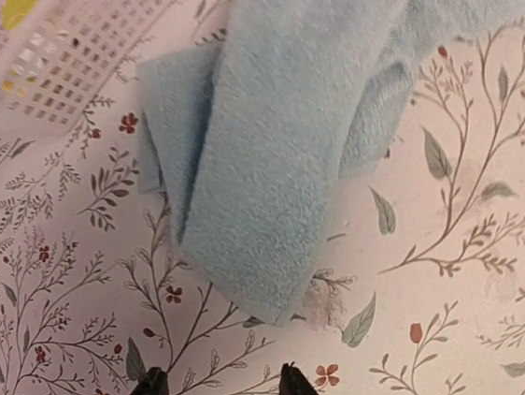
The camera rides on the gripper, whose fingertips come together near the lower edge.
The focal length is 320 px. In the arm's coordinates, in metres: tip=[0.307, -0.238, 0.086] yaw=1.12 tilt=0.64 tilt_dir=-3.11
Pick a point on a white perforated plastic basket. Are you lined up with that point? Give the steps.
White perforated plastic basket: pixel (25, 80)
Spot straight below the gripper: (272, 329)
Error right in the picture ≈ -0.125 m
Error up in the picture ≈ 0.141 m
Picture right, in the arm's axes = (cos(yaw), sin(yaw)) = (cos(1.12), sin(1.12)) = (0.436, 0.900)
Picture up, in the arm's axes = (-sin(yaw), cos(yaw)) = (-0.900, 0.436)
Move = error right · picture right + error up · picture up = -0.125 · (0.436, 0.900) + 0.141 · (-0.900, 0.436) = (-0.181, -0.051) m
Goal = tip + move = (0.307, -0.238) + (-0.181, -0.051) = (0.126, -0.289) m
Length of the move = √((-0.181)² + (-0.051)²) = 0.188 m
Lined up (within 0.02 m)? 0.188 ≥ 0.02, so no
